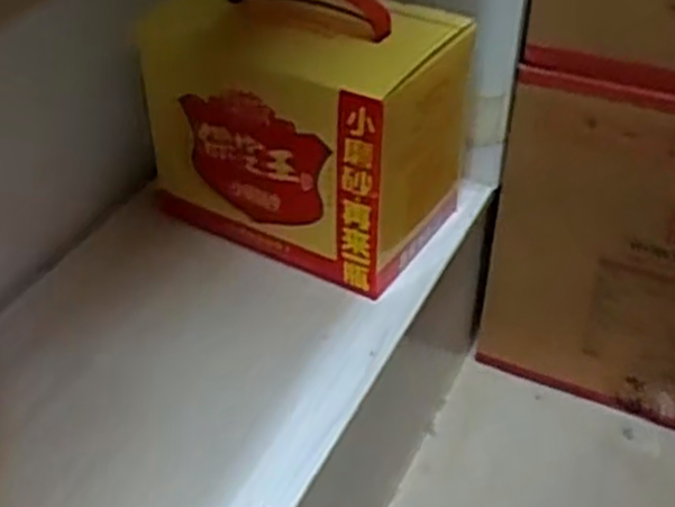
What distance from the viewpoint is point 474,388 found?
81.6 cm

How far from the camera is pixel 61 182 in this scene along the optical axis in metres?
0.641

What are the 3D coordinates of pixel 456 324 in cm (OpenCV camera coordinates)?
(10.9, 6.5, 82.6)

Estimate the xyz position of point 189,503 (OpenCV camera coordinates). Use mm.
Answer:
(-81, 136, 482)

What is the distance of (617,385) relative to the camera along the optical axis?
0.782m

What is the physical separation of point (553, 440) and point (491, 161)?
0.256 metres

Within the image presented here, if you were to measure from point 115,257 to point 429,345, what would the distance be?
31.0 cm

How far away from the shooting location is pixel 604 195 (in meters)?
0.711

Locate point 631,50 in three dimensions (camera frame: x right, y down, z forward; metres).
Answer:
(0.198, -0.137, 0.609)

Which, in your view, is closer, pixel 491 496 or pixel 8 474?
pixel 8 474

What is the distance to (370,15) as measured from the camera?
0.565 m

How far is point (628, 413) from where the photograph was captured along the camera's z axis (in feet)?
2.572

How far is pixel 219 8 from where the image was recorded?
1.915ft

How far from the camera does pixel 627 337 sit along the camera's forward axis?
2.468 feet

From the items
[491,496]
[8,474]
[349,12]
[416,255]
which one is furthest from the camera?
[491,496]

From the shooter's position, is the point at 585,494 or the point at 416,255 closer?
the point at 416,255

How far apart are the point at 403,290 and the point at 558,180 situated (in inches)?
7.03

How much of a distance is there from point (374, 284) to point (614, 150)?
0.217m

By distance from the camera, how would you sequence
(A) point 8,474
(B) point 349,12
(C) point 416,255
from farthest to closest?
1. (C) point 416,255
2. (B) point 349,12
3. (A) point 8,474

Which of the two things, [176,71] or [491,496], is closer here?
[176,71]

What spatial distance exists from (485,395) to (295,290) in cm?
27.5

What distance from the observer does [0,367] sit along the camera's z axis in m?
0.538

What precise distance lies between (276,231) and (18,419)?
8.17 inches
